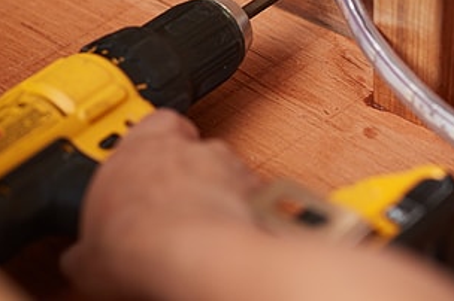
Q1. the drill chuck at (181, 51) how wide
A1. 36 millimeters.

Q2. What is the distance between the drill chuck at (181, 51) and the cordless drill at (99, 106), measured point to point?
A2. 47 millimeters.

